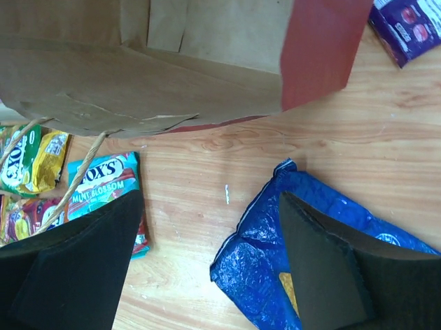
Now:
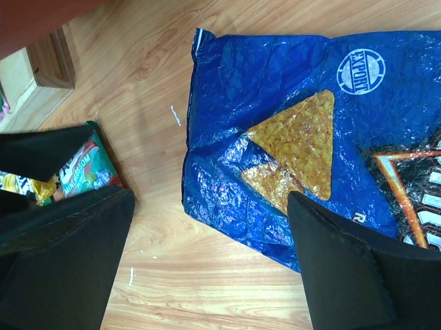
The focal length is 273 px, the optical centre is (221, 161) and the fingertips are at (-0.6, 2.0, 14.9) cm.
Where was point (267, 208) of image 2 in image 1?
[285, 305]
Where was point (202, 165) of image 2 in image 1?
[246, 251]
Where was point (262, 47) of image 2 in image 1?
[328, 195]
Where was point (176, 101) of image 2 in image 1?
[233, 184]
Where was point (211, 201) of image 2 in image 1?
[242, 280]
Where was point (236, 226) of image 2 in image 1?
[252, 306]
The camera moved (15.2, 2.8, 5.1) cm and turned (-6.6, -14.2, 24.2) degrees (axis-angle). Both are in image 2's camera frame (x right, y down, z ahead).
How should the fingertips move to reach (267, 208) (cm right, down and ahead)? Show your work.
In image 1: (285, 305)
Lens distortion: small
Corrected for the turn = (285, 305) rotated by (6.6, 14.2, -24.2) degrees = (409, 227)
Parallax in x = 409 − 267 = 142 px
Pixels from centre = 409 − 221 = 188 px
Depth = (focal length × move right − pixels from centre × move ahead) / parallax = (273 × 15.2 − 188 × 5.1) / 142 = (4149.6 − 958.8) / 142 = 3190.8 / 142 = 22.5 cm
Right of the camera = (x − centre x) × depth / focal length = (267 − 221) × 22.5 / 273 = 3.8 cm
Down from the camera = (y − centre y) × depth / focal length = (208 − 161) × 22.5 / 273 = 3.9 cm
Offset = (right, down, depth) − fingertips = (3.8, 3.9, 22.5) − (-0.6, 2.0, 14.9) = (4.4, 1.9, 7.6) cm
Would closing now pinch that exact spot? no
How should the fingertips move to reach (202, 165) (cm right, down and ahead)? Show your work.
In image 1: (246, 251)
Lens distortion: small
Corrected for the turn = (246, 251) rotated by (6.6, 14.2, -24.2) degrees = (344, 190)
Parallax in x = 344 − 202 = 142 px
Pixels from centre = 344 − 221 = 123 px
Depth = (focal length × move right − pixels from centre × move ahead) / parallax = (273 × 15.2 − 123 × 5.1) / 142 = (4149.6 − 627.3) / 142 = 3522.3 / 142 = 24.8 cm
Right of the camera = (x − centre x) × depth / focal length = (202 − 221) × 24.8 / 273 = -1.7 cm
Down from the camera = (y − centre y) × depth / focal length = (165 − 161) × 24.8 / 273 = 0.4 cm
Offset = (right, down, depth) − fingertips = (-1.7, 0.4, 24.8) − (-0.6, 2.0, 14.9) = (-1.1, -1.6, 9.9) cm
Would closing now pinch that exact spot? no
